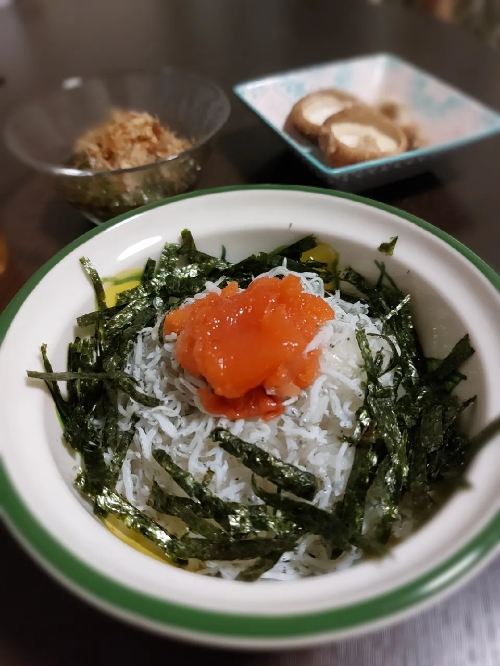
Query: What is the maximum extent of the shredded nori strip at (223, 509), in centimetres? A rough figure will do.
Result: Approximately 5 cm.
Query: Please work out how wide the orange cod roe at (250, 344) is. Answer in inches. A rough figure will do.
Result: 2 in or so.
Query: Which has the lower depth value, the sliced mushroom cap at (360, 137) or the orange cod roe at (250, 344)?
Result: That's the orange cod roe.
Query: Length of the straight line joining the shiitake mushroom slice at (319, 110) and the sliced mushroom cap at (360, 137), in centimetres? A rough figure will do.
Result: Estimated: 4 cm.
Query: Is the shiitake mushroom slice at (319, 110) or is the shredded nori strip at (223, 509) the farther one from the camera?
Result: The more distant is the shiitake mushroom slice.
